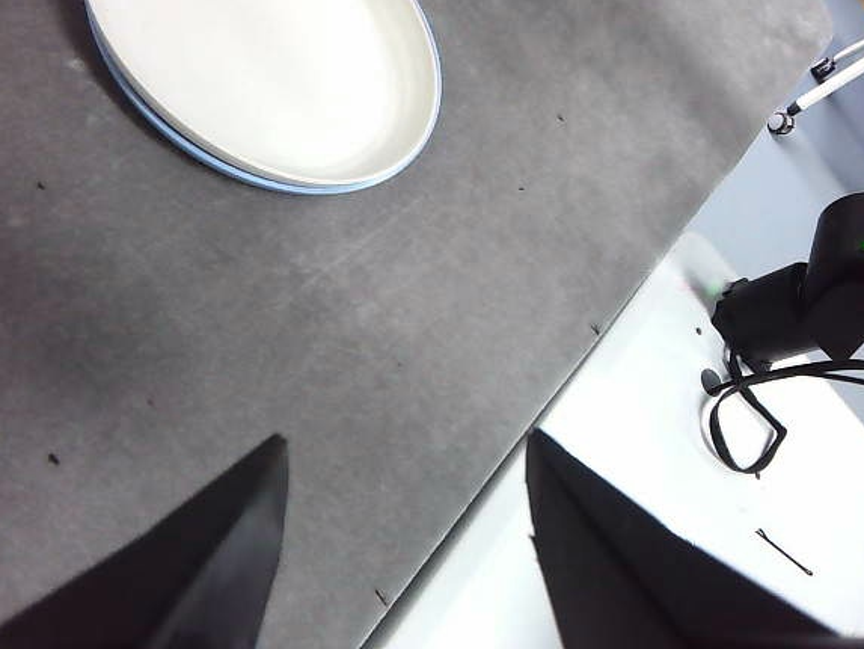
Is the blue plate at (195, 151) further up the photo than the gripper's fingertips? Yes.
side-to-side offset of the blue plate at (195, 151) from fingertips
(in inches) Best guess: 4.2 inches left.
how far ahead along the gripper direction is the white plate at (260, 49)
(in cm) Around 30.8 centimeters to go.
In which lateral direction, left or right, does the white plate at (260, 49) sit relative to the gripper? For the white plate at (260, 49), it's left.
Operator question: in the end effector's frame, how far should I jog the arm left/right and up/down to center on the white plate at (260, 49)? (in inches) Move 3.4 inches left and 2.4 inches up.
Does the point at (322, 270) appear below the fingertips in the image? No.
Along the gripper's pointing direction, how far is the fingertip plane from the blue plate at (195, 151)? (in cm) 23.5 centimeters along the approach axis.
